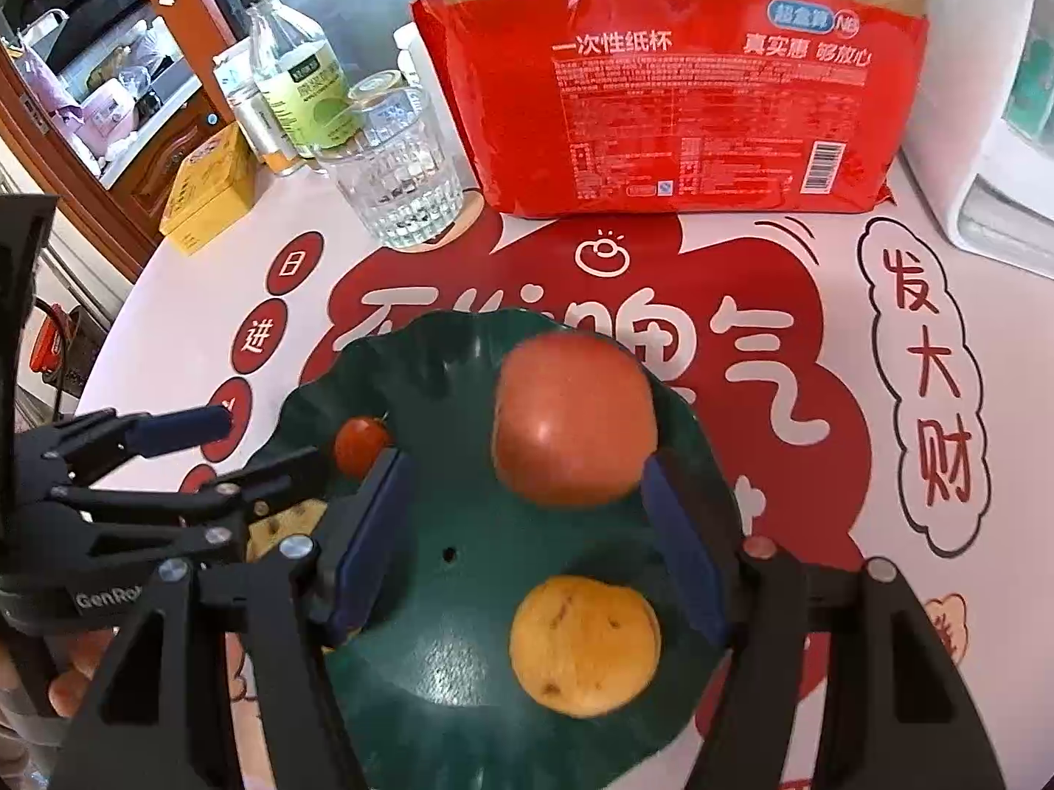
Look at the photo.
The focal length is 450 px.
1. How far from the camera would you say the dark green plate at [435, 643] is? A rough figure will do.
I'd estimate 0.16 meters.
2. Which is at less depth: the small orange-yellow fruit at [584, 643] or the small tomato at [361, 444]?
The small orange-yellow fruit.
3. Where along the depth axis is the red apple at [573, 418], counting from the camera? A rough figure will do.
I'd estimate 0.15 meters.
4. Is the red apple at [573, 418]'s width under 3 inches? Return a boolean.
true
